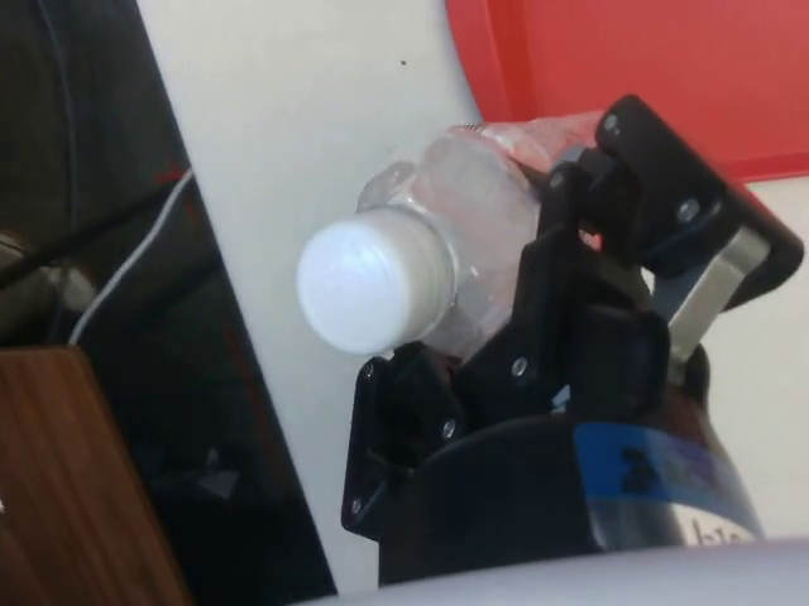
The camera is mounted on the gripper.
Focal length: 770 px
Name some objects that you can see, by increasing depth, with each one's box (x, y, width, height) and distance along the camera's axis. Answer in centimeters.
- red tray: [446, 0, 363, 181]; 40.9 cm
- brown wooden board: [0, 348, 191, 258]; 78.9 cm

